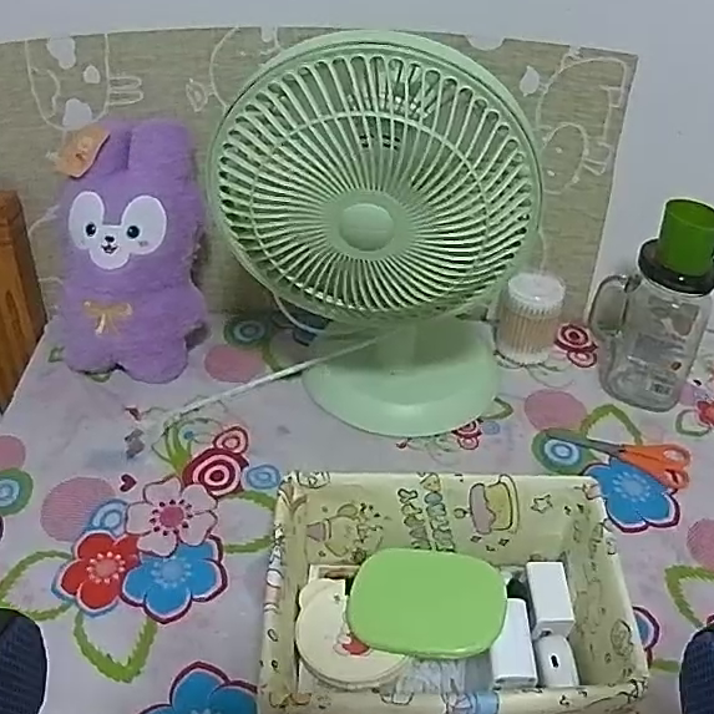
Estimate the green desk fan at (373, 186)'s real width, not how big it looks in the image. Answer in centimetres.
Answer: About 21.6 centimetres.
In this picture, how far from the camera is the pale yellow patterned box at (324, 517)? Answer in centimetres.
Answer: About 47.5 centimetres.
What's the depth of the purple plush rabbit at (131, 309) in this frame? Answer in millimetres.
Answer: About 630 millimetres.
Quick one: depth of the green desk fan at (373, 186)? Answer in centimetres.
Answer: About 44.5 centimetres.
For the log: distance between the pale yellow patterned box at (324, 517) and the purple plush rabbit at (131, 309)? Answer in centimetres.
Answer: About 27.6 centimetres.
